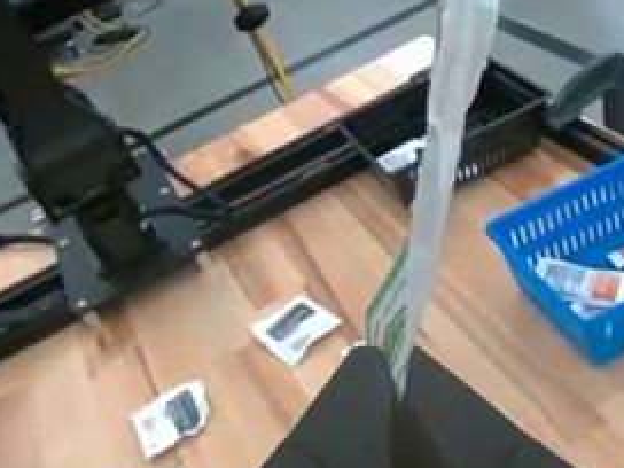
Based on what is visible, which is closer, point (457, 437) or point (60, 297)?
point (457, 437)

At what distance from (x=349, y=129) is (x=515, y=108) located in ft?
0.478

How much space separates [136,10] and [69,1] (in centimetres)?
308.9

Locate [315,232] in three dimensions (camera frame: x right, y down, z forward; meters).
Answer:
(0.003, -0.001, 0.637)

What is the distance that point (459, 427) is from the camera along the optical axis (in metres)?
0.076

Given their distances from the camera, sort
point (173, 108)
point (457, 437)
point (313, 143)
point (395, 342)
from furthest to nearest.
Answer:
point (173, 108)
point (313, 143)
point (395, 342)
point (457, 437)

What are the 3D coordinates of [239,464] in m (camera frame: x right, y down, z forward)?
(-0.046, 0.148, 0.473)

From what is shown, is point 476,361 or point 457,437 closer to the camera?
point 457,437

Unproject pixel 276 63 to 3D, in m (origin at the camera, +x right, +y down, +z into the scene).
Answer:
(-0.062, -0.294, 1.288)

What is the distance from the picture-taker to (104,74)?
11.092ft

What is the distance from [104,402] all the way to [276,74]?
845 mm

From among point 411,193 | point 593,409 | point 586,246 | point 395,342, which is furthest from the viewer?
point 411,193

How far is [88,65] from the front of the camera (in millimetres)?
3519

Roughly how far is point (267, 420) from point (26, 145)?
0.267 m

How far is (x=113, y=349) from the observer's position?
0.598 metres

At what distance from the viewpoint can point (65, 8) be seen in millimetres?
1025

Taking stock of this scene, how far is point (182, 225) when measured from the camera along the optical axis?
0.656 metres

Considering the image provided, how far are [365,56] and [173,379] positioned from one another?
2.369m

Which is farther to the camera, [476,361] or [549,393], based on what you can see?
[476,361]

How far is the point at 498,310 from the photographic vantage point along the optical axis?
1.669 feet

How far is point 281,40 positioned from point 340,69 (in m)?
0.475

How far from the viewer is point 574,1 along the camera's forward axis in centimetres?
263.2

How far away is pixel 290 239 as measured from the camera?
25.15 inches
